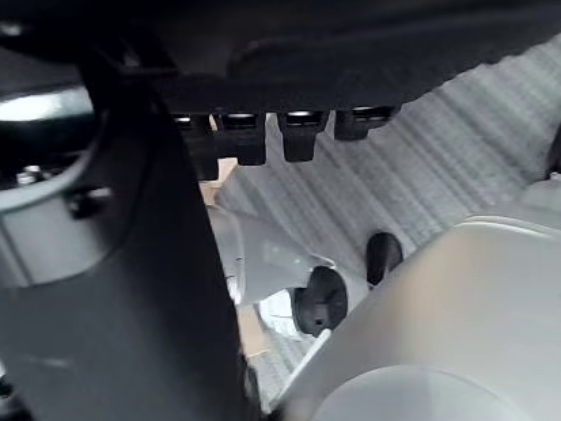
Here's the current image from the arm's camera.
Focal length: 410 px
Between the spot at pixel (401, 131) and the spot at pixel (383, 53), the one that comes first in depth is the spot at pixel (383, 53).
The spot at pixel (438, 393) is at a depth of 0.09m.
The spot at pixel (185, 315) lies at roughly 0.07m from the camera.
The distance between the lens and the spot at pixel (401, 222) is 0.73m.
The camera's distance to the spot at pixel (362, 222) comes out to 0.78m.
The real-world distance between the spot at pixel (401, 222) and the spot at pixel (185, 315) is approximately 0.71m.
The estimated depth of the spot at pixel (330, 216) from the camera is 0.83m.
